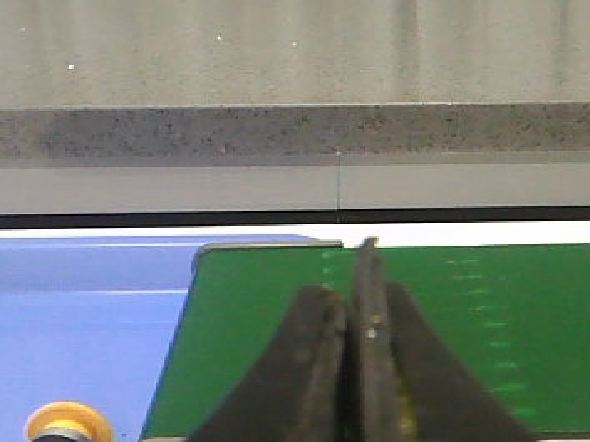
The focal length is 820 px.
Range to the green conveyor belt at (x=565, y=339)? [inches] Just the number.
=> 14.1
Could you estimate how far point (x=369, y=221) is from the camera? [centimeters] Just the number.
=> 63.2
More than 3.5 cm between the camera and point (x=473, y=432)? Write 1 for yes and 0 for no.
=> 1
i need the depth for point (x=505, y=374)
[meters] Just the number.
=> 0.338
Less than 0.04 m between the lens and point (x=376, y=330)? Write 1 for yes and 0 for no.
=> 0
